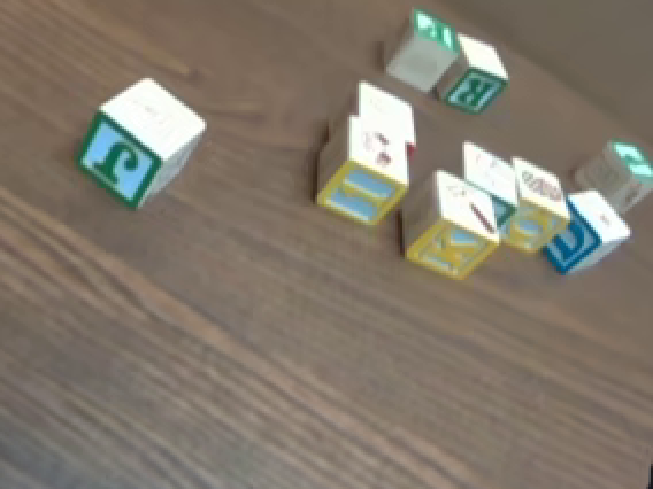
**From where this photo was taken, how far away is the spot at pixel (495, 166)? Tell me briefly.**
From the lens, the spot at pixel (495, 166) is about 363 mm away.

**The spot at pixel (185, 320) nearer to the lens than the spot at pixel (270, 3)? True or false?**
true

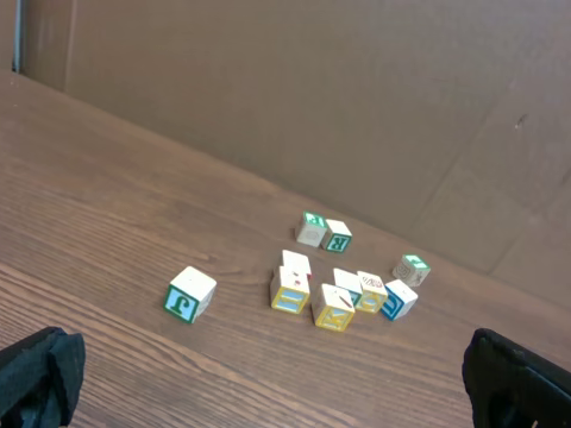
**From where this photo was taken, how far away is the spot at pixel (127, 266)? Tell me briefly.**
From the lens, the spot at pixel (127, 266) is about 341 mm away.

**The spot at pixel (393, 373) nearer to the lens than the spot at pixel (508, 271)? True or false?**
true

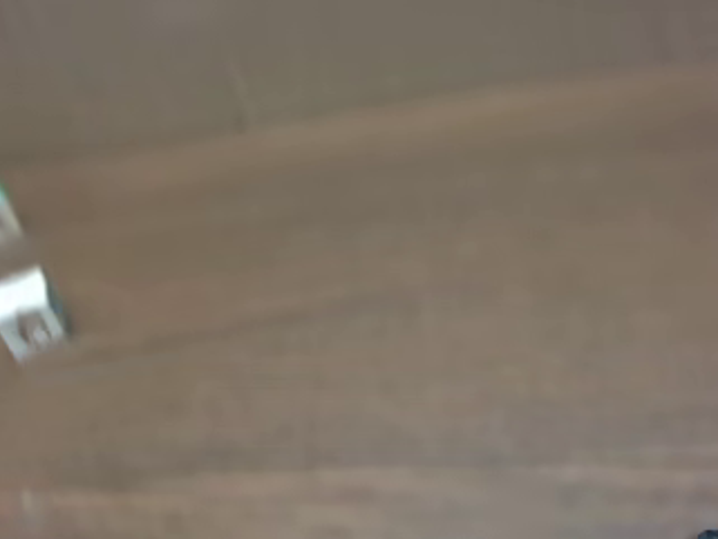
**From where this photo was taken, how far away is the spot at pixel (222, 466)? Tell me briefly.**
From the lens, the spot at pixel (222, 466) is about 301 mm away.

**The spot at pixel (48, 414) nearer to the lens than the spot at pixel (578, 157)? True or false?**
true

